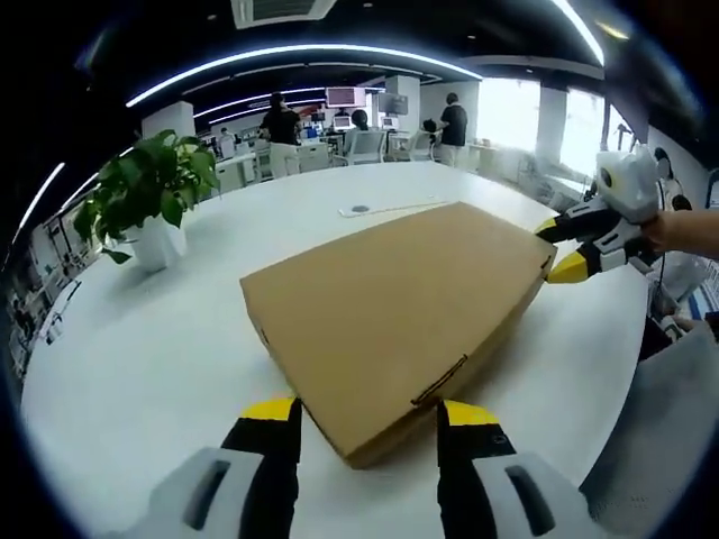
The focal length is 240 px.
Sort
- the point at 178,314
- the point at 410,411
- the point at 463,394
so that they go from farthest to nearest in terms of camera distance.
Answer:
the point at 178,314 → the point at 463,394 → the point at 410,411

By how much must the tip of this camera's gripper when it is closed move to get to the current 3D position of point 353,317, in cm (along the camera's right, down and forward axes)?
(-0.7, -3.6, 0.8)

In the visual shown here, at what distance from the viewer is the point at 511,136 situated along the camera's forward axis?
10.320 feet

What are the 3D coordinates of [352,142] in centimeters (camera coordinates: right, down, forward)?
(-20.2, -159.8, 216.0)

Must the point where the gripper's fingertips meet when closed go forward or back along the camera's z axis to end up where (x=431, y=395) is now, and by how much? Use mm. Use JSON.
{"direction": "back", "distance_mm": 23}

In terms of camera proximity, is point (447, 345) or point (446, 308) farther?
point (446, 308)

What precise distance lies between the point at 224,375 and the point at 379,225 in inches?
8.66

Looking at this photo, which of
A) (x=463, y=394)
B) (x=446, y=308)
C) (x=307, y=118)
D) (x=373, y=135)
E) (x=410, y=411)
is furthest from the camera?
(x=307, y=118)

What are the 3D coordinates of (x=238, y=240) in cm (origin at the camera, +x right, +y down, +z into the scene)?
(-27.4, -10.6, 42.9)

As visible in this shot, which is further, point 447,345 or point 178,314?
point 178,314

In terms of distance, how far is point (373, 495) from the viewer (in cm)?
12.5

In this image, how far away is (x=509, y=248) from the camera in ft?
0.641

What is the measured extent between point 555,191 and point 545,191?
0.627ft

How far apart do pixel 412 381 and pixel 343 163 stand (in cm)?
283.3

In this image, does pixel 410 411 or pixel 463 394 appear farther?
pixel 463 394

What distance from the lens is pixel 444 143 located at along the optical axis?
273.7cm

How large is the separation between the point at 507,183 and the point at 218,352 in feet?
15.517

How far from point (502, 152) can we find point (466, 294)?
15.383 feet

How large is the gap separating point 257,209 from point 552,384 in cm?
71.7

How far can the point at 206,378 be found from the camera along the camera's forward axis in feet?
0.639

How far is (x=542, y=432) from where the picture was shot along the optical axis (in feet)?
0.474

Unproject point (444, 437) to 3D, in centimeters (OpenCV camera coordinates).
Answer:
(2.9, 5.8, 7.9)

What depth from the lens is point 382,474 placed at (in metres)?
0.139

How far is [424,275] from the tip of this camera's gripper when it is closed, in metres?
0.082

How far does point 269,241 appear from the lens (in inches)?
16.33

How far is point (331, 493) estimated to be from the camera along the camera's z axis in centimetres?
12.6

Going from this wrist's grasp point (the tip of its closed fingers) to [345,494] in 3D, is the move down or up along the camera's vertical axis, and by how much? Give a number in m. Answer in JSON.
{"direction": "down", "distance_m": 0.098}
